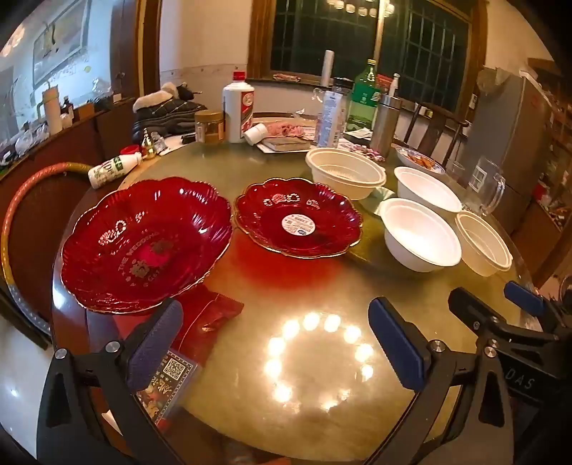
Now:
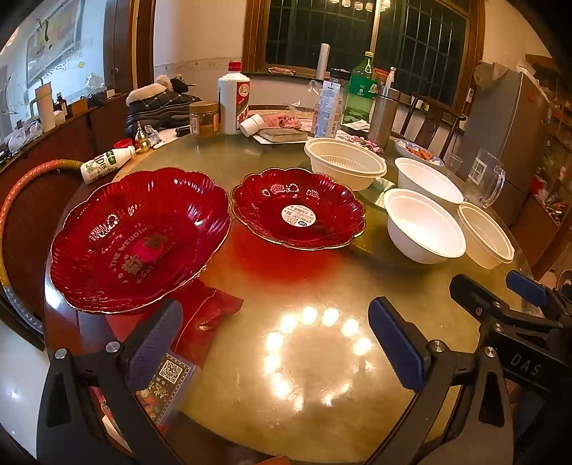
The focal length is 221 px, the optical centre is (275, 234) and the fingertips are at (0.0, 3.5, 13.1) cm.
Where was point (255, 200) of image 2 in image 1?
[257, 209]
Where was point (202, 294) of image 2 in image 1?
[205, 298]
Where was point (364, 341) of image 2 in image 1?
[361, 347]
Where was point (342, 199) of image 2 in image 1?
[340, 209]
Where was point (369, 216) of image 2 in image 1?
[367, 225]
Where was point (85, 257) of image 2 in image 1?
[95, 260]
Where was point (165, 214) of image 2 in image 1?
[171, 222]
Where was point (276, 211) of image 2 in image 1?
[276, 220]
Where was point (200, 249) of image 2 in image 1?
[204, 256]
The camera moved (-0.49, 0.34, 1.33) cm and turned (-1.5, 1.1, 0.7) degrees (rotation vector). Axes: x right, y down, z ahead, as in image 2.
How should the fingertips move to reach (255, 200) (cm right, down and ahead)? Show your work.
Same point in image 1: (257, 209)
Lens distortion: small
With the camera's turn undone = (257, 209) rotated by (1.5, -1.1, -0.7) degrees = (252, 203)
Disparity in x = 252 − 255 = -3 px, too small to triangulate
Estimated depth ≈ 27.6 cm
Right of the camera ≈ -2.5 cm
Down from the camera ≈ -4.4 cm
From the fingertips = (right, down, depth) − fingertips = (-2.5, -4.4, 27.6) − (0.0, 3.5, 13.1) = (-2.5, -7.9, 14.5) cm
Would closing now pinch that exact spot? no
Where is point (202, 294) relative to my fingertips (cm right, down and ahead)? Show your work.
Same point in image 1: (205, 298)
Lens distortion: small
With the camera's turn undone = (205, 298) rotated by (1.5, -1.1, -0.7) degrees = (202, 293)
Disparity in y = 293 − 294 = -1 px, too small to triangulate
Estimated depth ≈ 19.8 cm
Right of the camera ≈ -7.0 cm
Down from the camera ≈ 5.8 cm
From the fingertips = (right, down, depth) − fingertips = (-7.0, 5.8, 19.8) − (0.0, 3.5, 13.1) = (-7.0, 2.3, 6.7) cm
Would closing now pinch that exact spot? no
